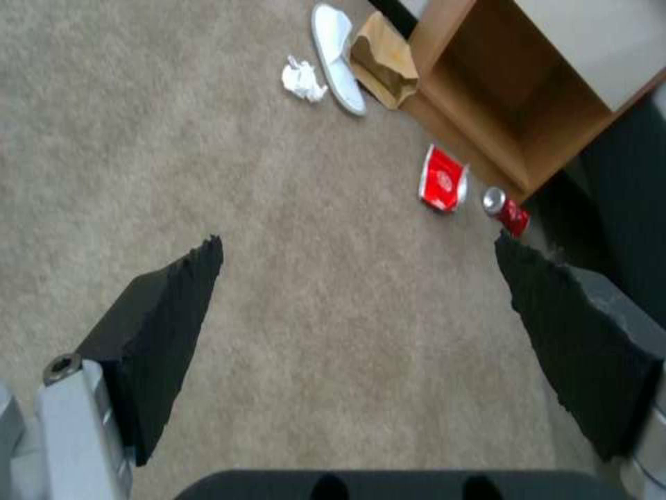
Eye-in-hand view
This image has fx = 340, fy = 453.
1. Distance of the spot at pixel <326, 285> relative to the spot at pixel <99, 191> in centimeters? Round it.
Estimated: 30 cm.
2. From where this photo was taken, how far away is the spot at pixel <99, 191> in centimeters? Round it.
That's 39 cm.
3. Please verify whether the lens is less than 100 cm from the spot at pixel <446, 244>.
yes
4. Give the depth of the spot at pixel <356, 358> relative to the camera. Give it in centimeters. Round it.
Estimated at 49 cm.
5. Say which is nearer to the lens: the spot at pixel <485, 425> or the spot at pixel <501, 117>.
It looks like the spot at pixel <485, 425> is nearer.
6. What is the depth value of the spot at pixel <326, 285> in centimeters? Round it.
Roughly 51 cm from the viewpoint.
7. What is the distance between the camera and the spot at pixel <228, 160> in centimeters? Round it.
Estimated at 51 cm.
